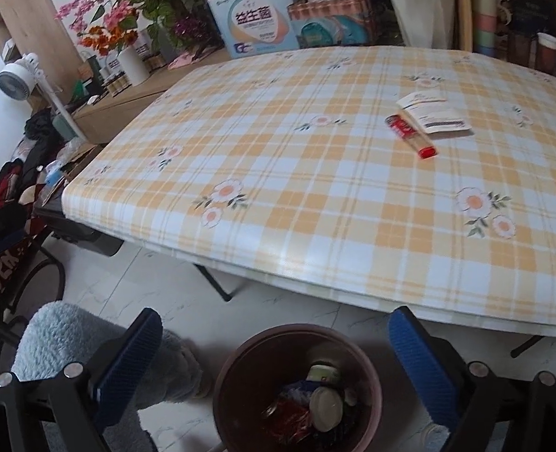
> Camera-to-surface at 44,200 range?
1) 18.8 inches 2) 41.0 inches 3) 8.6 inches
2) 41.0 inches
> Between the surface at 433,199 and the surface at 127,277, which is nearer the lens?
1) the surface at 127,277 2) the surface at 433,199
2) the surface at 433,199
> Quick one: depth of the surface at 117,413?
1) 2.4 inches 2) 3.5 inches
1) 2.4 inches
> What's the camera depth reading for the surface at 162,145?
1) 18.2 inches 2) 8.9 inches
1) 18.2 inches
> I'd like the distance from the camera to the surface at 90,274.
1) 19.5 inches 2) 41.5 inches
2) 41.5 inches
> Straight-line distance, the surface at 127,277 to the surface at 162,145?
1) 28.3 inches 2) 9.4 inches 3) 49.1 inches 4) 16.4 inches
1) 28.3 inches
